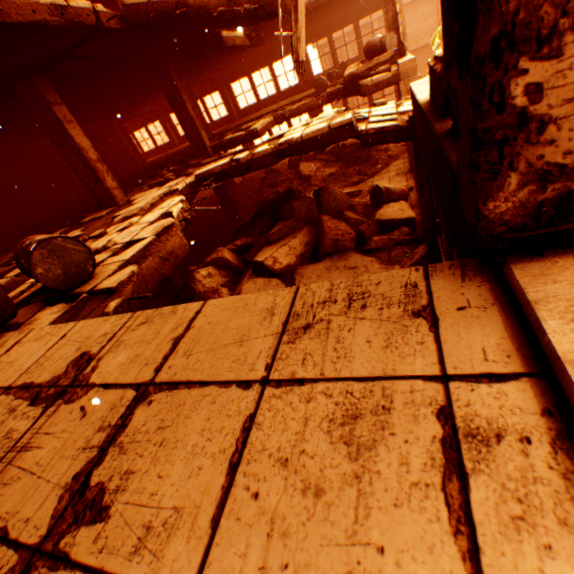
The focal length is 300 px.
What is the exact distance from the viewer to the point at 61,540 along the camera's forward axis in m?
0.85

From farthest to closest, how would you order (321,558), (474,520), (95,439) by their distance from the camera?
(95,439)
(321,558)
(474,520)

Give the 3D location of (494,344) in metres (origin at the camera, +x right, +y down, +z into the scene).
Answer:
(0.58, 0.16, 0.84)

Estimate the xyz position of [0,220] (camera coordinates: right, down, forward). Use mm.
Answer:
(-10940, -2541, 11694)

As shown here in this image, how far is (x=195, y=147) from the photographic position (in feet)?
37.3

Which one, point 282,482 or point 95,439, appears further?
point 95,439

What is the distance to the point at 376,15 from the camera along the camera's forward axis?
81.9 feet

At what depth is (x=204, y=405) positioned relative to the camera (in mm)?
1061

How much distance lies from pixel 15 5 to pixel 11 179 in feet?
35.4

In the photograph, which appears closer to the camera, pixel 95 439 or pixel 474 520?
pixel 474 520

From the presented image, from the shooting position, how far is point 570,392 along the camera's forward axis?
0.63 metres

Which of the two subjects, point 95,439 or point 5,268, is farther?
point 5,268

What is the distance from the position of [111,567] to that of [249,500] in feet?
1.24

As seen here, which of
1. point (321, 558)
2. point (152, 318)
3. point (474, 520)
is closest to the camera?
point (474, 520)

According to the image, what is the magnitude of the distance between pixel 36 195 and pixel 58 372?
15287mm

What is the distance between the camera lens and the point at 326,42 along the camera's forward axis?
26.8 meters

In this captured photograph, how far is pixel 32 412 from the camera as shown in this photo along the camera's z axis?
4.68ft

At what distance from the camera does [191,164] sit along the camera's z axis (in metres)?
11.0

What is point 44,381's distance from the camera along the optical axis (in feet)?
5.33

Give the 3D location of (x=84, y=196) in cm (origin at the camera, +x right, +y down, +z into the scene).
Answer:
(-978, -437, 1481)

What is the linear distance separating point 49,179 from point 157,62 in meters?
7.88

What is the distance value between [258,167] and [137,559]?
6.49 m

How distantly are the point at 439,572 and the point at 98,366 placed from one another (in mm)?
1597
